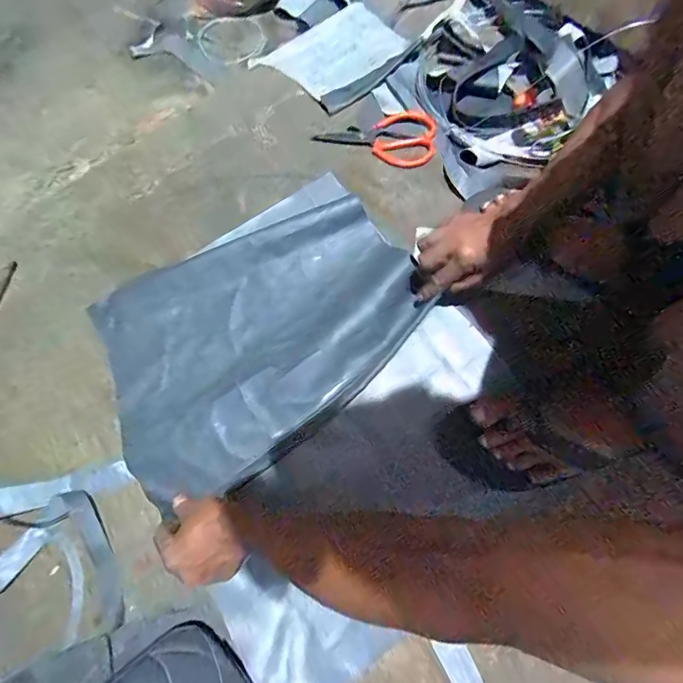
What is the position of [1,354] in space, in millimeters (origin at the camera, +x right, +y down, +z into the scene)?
(-488, 19, 572)

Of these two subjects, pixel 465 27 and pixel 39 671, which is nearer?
pixel 39 671

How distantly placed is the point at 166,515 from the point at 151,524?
37mm

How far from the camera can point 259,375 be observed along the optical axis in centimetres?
53.3

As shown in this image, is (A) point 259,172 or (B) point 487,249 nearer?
(B) point 487,249

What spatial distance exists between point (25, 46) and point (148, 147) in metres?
0.725

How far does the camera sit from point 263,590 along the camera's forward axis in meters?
0.472

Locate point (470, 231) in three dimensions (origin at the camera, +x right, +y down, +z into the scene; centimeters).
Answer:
(15.7, -13.3, 48.4)

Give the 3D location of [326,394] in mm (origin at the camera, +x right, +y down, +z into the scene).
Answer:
(-19, 70, 526)

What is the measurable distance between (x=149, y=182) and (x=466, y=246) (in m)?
0.523

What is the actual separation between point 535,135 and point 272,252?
438mm

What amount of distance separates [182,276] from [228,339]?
4.60 inches

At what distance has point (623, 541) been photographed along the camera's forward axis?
8.77 inches

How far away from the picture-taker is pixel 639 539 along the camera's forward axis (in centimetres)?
22.2

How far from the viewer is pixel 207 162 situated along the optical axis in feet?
2.219

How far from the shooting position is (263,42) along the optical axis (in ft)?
3.072

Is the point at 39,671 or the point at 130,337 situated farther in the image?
the point at 130,337

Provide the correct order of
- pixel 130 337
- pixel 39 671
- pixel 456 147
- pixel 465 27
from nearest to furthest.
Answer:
pixel 39 671 < pixel 130 337 < pixel 456 147 < pixel 465 27

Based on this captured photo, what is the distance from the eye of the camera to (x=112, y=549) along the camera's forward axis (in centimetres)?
49.1

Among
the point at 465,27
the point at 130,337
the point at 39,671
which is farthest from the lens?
the point at 465,27

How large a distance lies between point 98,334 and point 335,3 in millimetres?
927

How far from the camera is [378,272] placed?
1.878 ft

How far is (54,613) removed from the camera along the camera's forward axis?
469 mm
